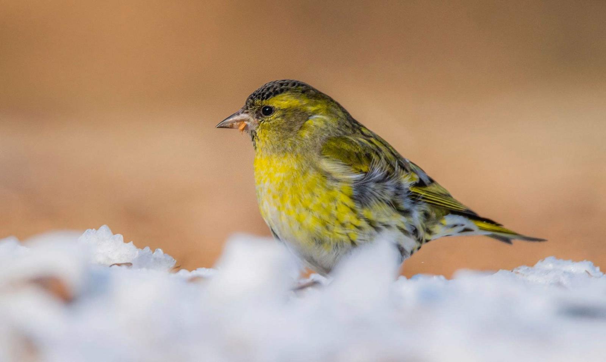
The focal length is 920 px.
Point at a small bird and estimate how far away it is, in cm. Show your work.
Pixel: (342, 181)
Edge pixels: (226, 118), (544, 239)
Apparent size = sqrt((544 - 226)^2 + (239 - 118)^2) = 340 px
Actual size ≈ 11.2 cm
Distance from the camera = focal length * actual size / apparent size = 920 * 11.2 / 340 = 30.3 cm
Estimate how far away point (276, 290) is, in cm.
18.3
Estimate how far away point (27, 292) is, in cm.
17.5
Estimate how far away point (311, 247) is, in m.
0.28
